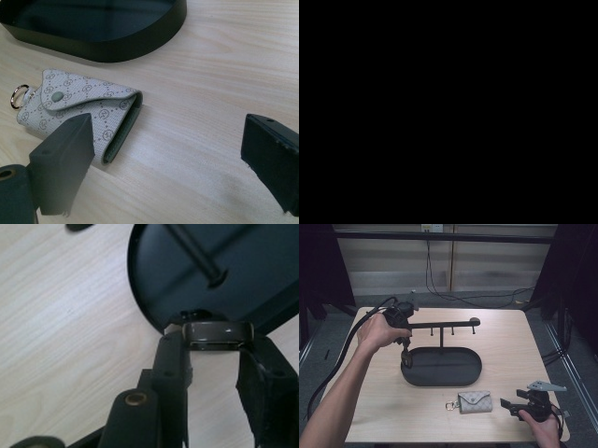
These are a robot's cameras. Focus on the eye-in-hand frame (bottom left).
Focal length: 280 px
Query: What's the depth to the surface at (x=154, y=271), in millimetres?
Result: 263 millimetres
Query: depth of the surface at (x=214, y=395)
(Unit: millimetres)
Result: 286 millimetres
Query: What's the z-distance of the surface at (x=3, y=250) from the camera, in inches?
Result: 10.8 inches
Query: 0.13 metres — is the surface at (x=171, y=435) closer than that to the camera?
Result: Yes
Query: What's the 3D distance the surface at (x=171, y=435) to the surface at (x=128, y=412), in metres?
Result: 0.018 metres
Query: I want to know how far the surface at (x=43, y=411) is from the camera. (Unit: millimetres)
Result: 306 millimetres
